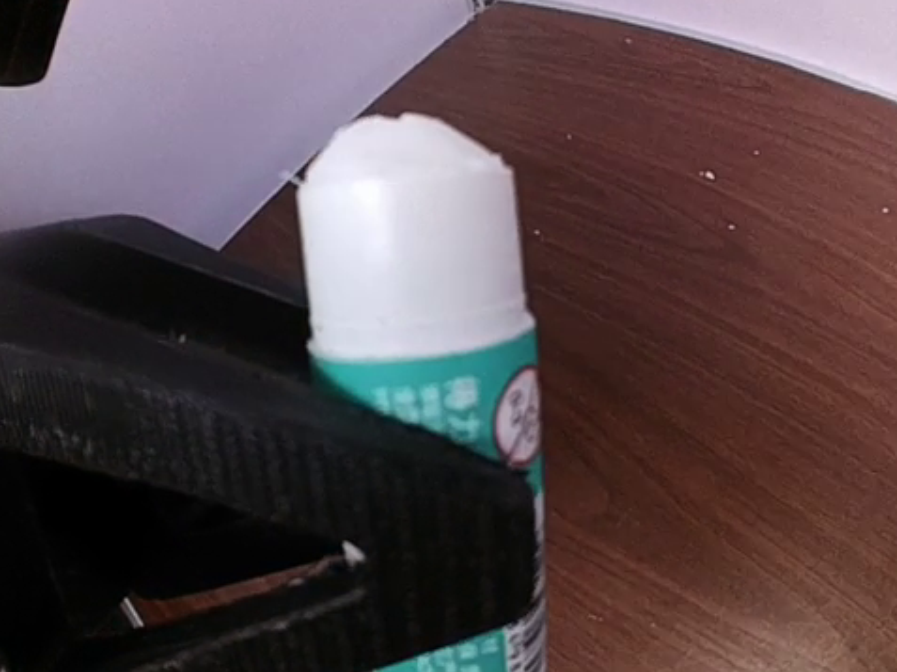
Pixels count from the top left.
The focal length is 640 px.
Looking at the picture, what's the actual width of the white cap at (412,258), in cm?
To grasp the white cap at (412,258), the gripper must open about 2.1 centimetres.

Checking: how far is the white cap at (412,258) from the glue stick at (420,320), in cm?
The distance of the white cap at (412,258) from the glue stick at (420,320) is about 0.6 centimetres.

